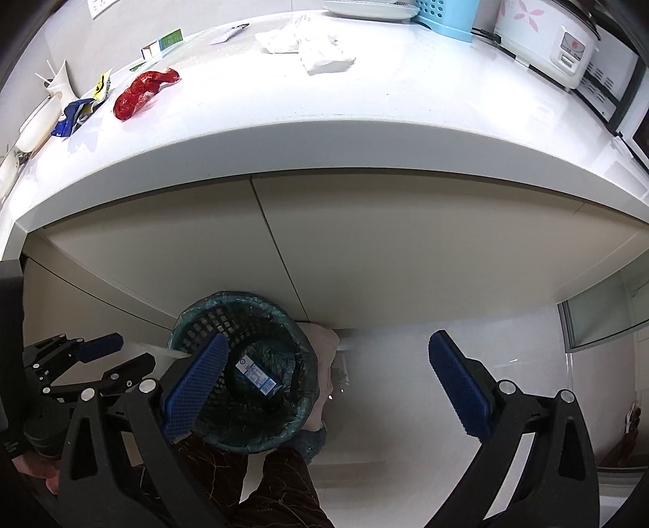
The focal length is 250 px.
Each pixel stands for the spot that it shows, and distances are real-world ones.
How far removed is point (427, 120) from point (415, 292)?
353 mm

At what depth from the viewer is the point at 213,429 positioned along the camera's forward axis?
0.335 metres

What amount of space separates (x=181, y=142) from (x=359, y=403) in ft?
2.880

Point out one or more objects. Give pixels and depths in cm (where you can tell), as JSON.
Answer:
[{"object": "counter", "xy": [365, 134], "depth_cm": 12.7}, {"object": "blue-and-white carton", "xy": [256, 373], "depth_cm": 53.5}, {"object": "red wrapper", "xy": [142, 94]}, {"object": "blue packet", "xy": [71, 118]}]

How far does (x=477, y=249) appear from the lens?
282mm

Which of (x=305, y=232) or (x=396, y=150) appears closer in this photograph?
(x=396, y=150)

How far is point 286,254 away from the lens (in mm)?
295

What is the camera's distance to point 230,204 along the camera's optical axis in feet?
0.676

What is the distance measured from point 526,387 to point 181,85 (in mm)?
1331

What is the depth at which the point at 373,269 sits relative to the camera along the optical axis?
13.30 inches

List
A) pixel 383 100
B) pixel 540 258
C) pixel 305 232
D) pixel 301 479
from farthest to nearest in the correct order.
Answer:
pixel 301 479
pixel 540 258
pixel 305 232
pixel 383 100

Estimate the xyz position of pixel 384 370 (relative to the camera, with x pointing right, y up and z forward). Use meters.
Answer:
(0.192, -0.370, 0.815)

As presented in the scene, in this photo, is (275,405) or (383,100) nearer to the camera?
(383,100)

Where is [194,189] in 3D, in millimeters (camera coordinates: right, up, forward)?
(-114, 64, 182)

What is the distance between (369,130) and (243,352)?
58.1cm

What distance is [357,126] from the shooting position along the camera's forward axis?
0.401 ft

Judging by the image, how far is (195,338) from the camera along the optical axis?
16.77 inches

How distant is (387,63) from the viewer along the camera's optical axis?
0.159 metres
